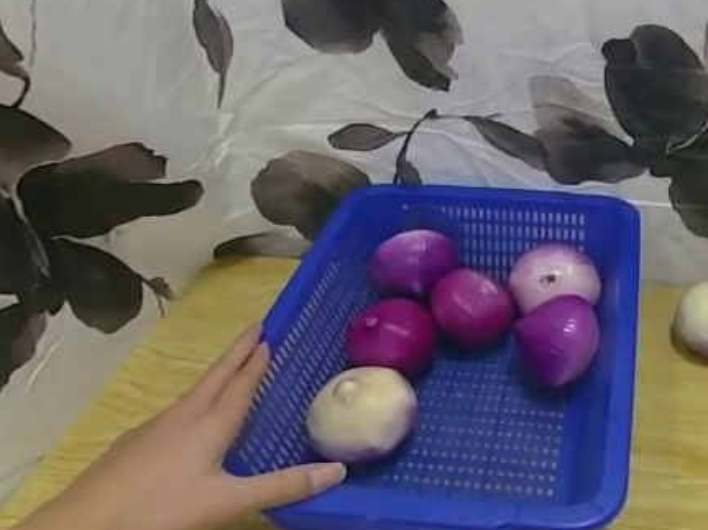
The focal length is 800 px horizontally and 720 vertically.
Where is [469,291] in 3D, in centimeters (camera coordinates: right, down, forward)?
(9.5, 2.5, 67.7)

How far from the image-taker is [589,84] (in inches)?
24.23

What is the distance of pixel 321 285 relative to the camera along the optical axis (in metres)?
0.677

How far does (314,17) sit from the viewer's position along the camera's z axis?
669 millimetres

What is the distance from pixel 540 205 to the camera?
0.733 metres

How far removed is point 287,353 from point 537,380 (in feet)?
0.617

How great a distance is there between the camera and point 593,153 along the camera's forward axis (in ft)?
2.179

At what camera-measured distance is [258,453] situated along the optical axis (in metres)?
0.589

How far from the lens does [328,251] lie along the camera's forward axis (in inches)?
27.31

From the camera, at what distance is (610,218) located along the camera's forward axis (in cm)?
68.0

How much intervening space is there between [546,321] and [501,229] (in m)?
0.164

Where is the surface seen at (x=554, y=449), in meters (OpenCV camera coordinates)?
(0.149, 0.154, 0.610)

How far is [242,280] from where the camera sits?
2.848 feet

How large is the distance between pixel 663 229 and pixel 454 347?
0.736 ft

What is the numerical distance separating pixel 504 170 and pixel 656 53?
0.617ft

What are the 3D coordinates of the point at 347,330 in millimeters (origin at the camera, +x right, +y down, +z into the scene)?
(-3, 59, 702)
